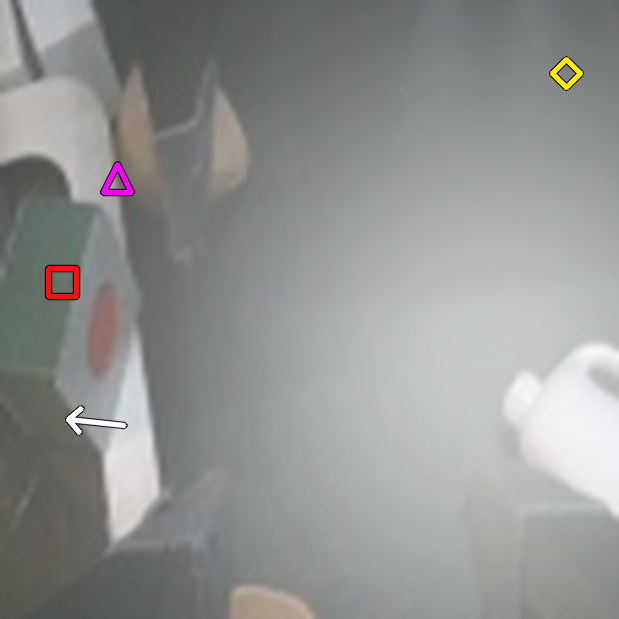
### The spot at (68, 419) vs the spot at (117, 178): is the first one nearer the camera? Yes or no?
Yes

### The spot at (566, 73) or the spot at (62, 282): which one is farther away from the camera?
spot at (566, 73)

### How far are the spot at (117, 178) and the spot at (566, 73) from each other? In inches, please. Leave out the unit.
6.2

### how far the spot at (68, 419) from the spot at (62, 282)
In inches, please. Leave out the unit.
1.1

